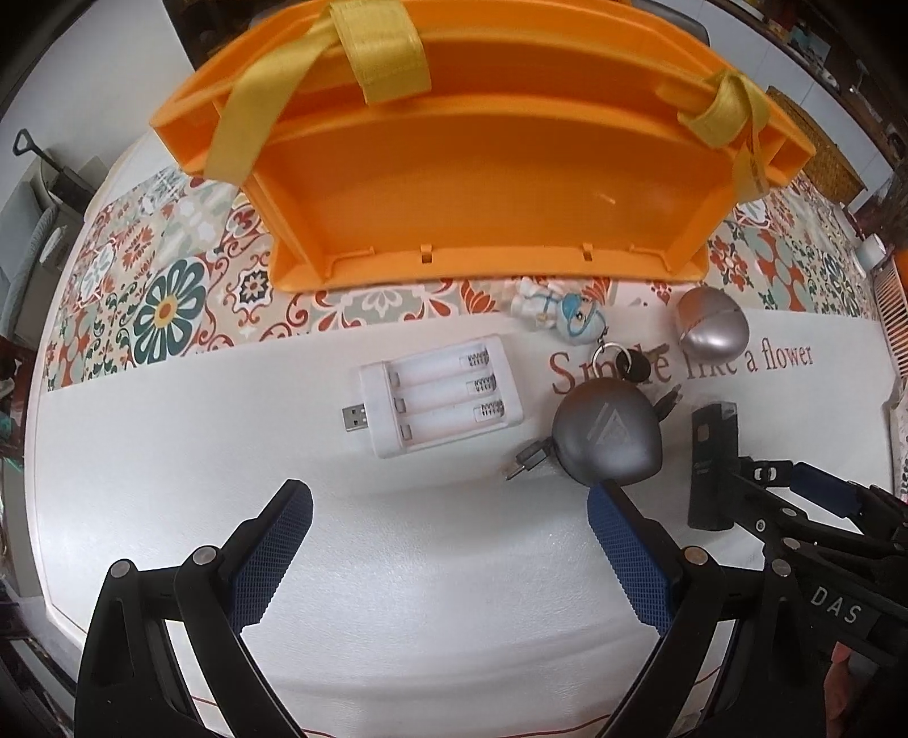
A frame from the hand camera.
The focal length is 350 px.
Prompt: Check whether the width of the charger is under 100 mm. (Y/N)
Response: Y

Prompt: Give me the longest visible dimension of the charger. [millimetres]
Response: 90

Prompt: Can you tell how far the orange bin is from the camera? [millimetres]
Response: 142

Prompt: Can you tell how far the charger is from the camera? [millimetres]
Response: 177

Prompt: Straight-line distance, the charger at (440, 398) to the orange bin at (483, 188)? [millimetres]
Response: 105

